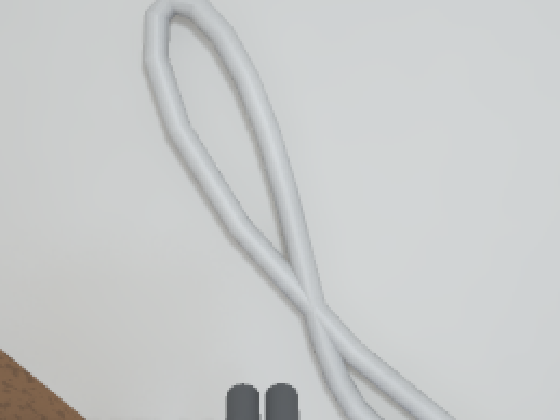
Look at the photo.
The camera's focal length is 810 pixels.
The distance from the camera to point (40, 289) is 0.208 m.
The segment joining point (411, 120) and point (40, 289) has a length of 0.103 m.
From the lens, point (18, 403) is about 0.191 m away.
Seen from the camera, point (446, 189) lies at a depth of 0.195 m.
